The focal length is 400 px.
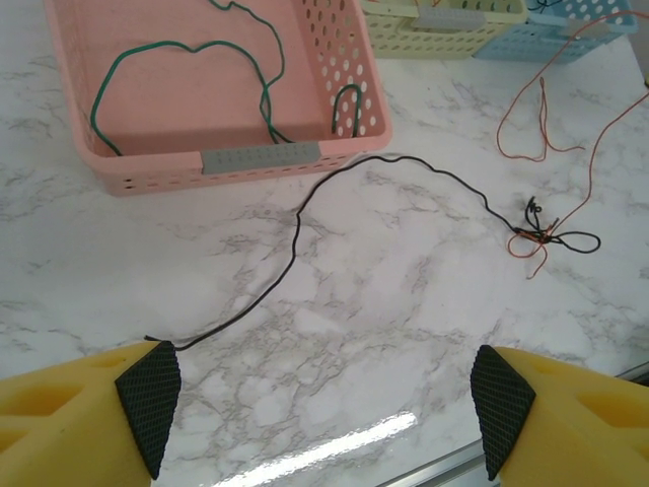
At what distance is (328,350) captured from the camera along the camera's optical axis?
0.326 metres

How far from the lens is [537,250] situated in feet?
1.468

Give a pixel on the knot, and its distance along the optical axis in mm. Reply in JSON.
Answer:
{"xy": [545, 240], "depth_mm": 448}

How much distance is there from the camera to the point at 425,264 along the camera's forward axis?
0.383 meters

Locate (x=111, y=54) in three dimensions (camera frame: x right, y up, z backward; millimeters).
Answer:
(-167, 149, -309)

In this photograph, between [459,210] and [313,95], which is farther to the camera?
[459,210]

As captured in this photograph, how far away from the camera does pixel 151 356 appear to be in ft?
0.274

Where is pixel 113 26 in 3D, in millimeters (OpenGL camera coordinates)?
(-168, 173, -314)

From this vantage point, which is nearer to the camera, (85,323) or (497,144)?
(85,323)

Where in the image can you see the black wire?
(295, 238)

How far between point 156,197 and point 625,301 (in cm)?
54.7

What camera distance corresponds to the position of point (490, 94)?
476mm

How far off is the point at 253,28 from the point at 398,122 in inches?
6.57

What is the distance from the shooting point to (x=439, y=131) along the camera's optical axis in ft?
1.413

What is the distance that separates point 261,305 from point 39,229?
163 millimetres

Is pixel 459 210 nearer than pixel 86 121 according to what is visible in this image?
No

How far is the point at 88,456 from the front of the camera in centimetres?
6.3

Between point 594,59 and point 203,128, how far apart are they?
0.597m

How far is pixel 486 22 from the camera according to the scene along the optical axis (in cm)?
37.3
